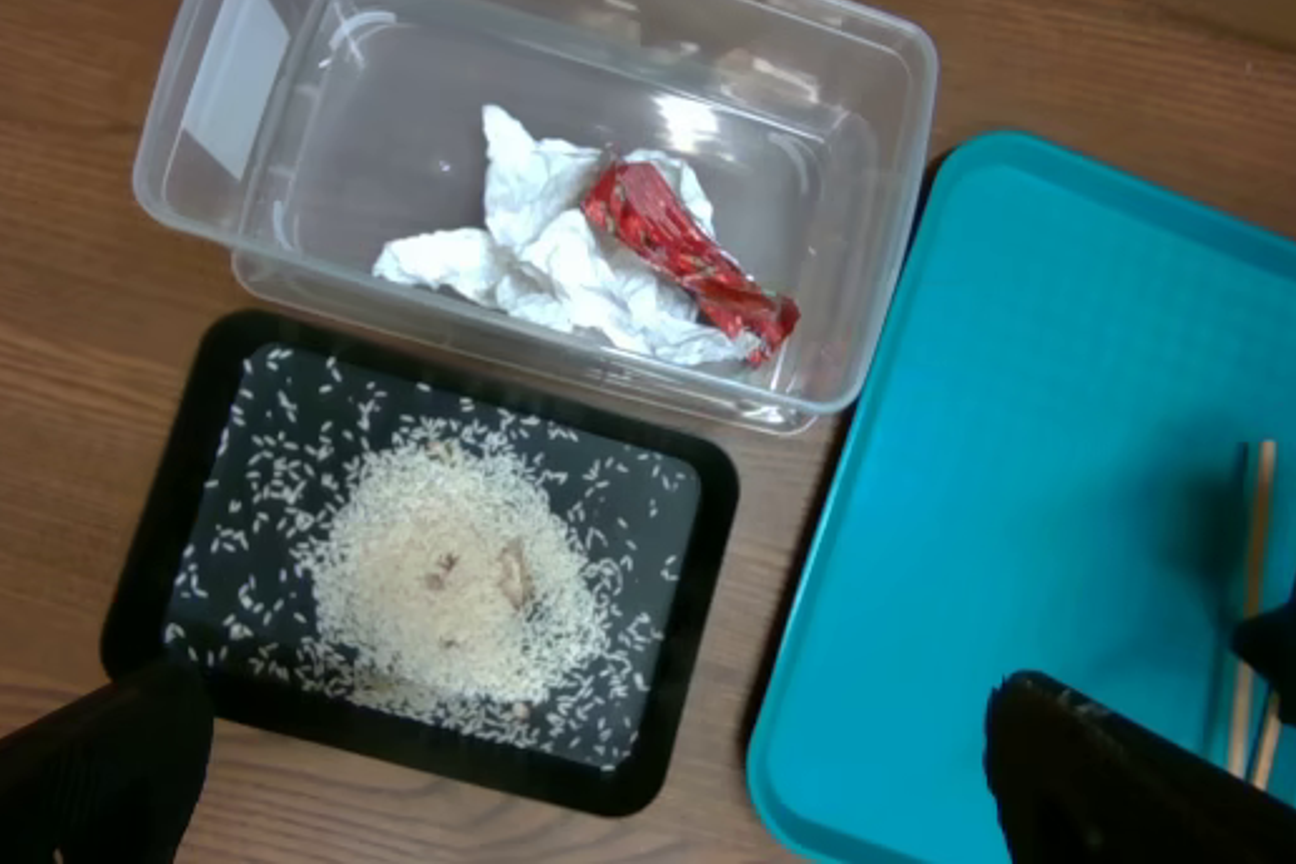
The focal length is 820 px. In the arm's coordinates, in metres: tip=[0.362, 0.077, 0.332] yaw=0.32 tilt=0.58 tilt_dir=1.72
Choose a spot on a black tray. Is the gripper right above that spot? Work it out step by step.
Black tray: pixel (558, 774)
Spot straight below the gripper: (529, 549)
Error right in the picture ≈ 0.017 m
Error up in the picture ≈ -0.114 m
Picture right, in the arm's axes = (cos(yaw), sin(yaw)) = (cos(0.32), sin(0.32)) = (0.949, 0.315)
Picture up, in the arm's axes = (-sin(yaw), cos(yaw)) = (-0.315, 0.949)
Move = error right * picture right + error up * picture up = 0.017 * (0.949, 0.315) + (-0.114) * (-0.315, 0.949) = (0.052, -0.103) m
Goal = tip + move = (0.362, 0.077) + (0.052, -0.103) = (0.414, -0.026) m
Distance to move = sqrt(0.052^2 + (-0.103)^2) = 0.115 m
Lined up (within 0.02 m)? 0.115 >= 0.02, so no
